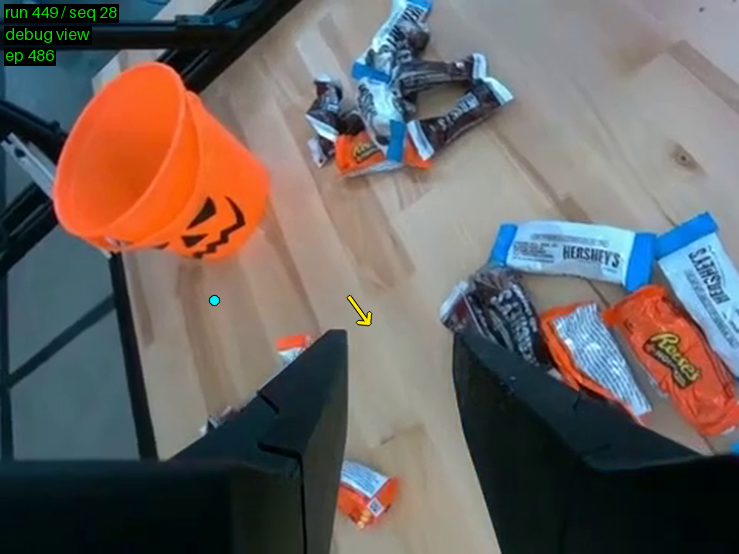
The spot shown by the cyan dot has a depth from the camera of 44.5 centimeters.
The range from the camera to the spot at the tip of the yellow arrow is 36.2 centimeters.
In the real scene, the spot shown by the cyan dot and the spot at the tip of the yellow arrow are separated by 16.1 centimeters, point to point.
